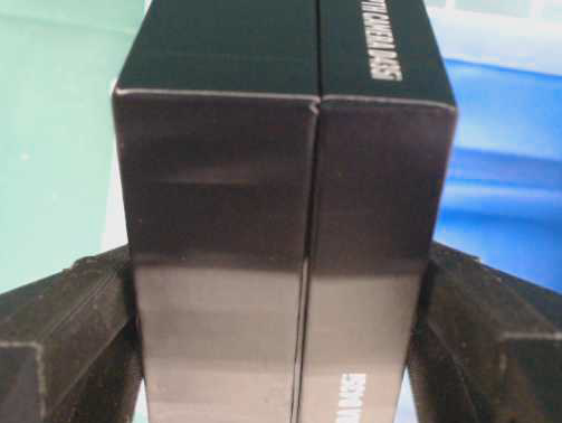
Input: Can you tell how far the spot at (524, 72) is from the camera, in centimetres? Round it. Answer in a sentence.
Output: In this image, the depth of the spot at (524, 72) is roughly 39 cm.
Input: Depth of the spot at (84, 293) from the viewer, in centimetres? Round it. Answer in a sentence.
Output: The spot at (84, 293) has a depth from the camera of 11 cm.
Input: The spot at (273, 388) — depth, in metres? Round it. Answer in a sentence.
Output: From where the picture was taken, the spot at (273, 388) is about 0.14 m away.
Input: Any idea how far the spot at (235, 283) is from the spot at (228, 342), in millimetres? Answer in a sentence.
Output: The distance separating the spot at (235, 283) and the spot at (228, 342) is roughly 14 mm.
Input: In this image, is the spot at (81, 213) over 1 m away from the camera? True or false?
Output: False
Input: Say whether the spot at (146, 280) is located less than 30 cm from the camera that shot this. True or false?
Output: True
